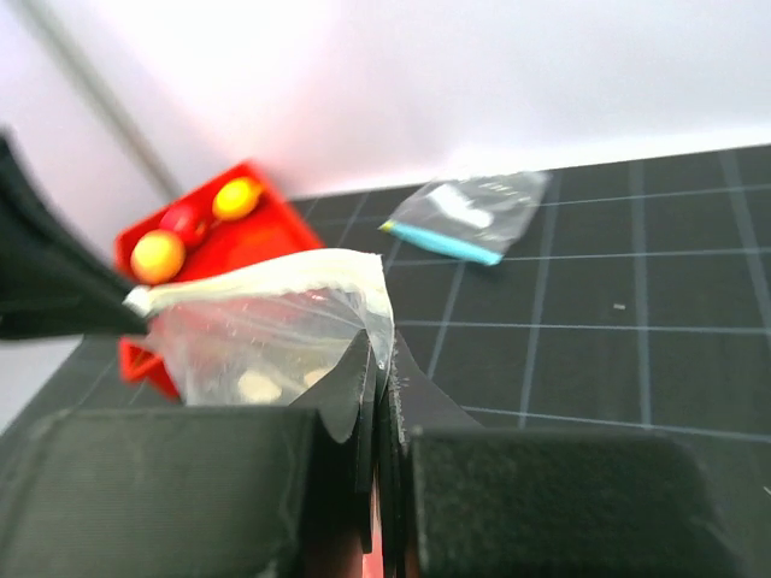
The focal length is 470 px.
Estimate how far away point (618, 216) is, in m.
0.59
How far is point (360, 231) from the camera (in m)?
0.75
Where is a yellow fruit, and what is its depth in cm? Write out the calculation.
Location: (236, 199)
Edge pixels: (223, 187), (249, 212)
Size in the image = sqrt((249 - 223)^2 + (212 - 187)^2) = 36 px
Physical size: about 6.6 cm
Distance from the camera = focal length * physical size / size in the image = 470 * 6.6 / 36 = 86.2 cm
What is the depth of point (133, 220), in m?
0.94
